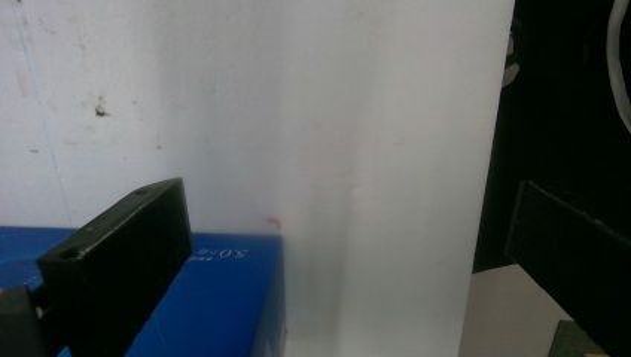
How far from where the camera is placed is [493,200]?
0.36m

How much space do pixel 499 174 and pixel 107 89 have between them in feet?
1.23

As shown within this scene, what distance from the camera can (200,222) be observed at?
0.762 feet

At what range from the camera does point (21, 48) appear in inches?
7.88

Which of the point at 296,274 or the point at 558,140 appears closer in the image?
the point at 296,274

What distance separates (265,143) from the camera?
0.21m

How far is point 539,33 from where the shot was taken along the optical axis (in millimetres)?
335

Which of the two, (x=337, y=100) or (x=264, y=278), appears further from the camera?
(x=337, y=100)

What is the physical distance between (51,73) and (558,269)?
0.904ft

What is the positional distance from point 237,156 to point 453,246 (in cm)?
16.5

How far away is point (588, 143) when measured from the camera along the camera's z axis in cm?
32.2

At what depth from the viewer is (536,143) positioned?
13.55 inches

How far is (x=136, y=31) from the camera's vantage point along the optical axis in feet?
0.64

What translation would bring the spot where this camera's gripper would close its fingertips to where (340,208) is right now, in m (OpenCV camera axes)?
(0.007, 0.015, 0.113)

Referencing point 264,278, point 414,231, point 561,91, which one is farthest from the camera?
point 561,91

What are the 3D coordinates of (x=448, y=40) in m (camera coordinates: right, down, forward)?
(0.080, -0.082, 0.191)

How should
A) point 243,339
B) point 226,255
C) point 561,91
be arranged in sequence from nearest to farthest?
point 243,339 → point 226,255 → point 561,91

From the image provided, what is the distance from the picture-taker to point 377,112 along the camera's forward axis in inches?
8.07

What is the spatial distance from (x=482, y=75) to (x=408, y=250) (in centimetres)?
12.7

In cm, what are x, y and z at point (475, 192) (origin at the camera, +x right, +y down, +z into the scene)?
(11.0, 1.0, 21.9)

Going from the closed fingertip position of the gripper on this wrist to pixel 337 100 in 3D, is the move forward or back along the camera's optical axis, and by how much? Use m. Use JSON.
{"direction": "forward", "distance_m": 0.091}

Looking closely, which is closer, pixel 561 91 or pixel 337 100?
pixel 337 100

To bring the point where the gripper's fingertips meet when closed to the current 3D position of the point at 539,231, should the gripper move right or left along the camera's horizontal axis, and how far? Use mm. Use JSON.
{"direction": "right", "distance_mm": 49}

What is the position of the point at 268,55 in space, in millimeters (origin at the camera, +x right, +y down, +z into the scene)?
(-28, -75, 197)

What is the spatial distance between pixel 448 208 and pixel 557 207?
14.9cm

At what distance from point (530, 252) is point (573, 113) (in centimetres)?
32.4

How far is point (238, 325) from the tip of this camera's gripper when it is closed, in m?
0.08
